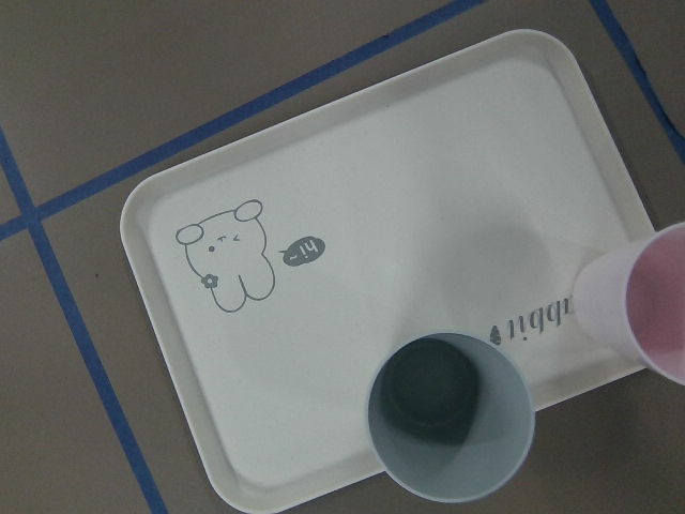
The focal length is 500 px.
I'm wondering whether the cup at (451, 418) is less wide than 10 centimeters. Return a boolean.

True

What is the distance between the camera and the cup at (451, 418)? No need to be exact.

30 centimeters from the camera.

